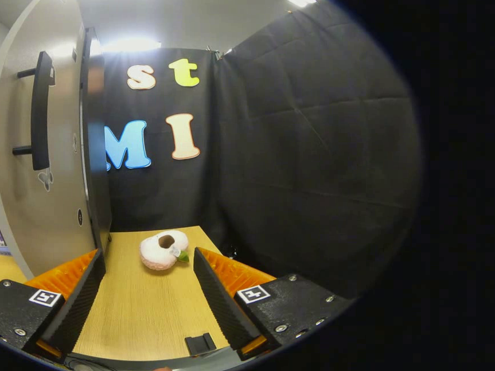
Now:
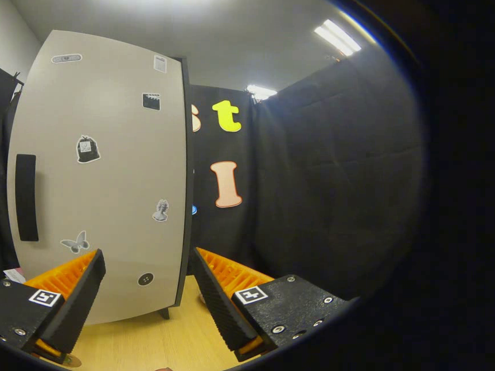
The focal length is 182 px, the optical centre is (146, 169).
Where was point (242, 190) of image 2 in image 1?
[200, 141]
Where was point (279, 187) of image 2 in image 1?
[239, 137]
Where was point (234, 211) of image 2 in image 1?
[192, 163]
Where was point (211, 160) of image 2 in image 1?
[167, 113]
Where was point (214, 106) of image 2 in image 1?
[171, 65]
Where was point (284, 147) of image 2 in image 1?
[243, 97]
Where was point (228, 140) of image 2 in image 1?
[185, 94]
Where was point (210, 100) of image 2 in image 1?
[167, 60]
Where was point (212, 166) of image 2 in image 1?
[167, 119]
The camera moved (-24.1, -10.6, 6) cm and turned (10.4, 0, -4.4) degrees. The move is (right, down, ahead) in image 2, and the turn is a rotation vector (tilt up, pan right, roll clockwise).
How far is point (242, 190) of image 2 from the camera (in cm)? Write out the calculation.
Match in image 1: (200, 141)
Lens distortion: too large to triangulate
Estimated depth ≈ 95.1 cm
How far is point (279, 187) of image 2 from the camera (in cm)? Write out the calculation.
Match in image 1: (239, 137)
Lens distortion: too large to triangulate
Estimated depth ≈ 82.0 cm
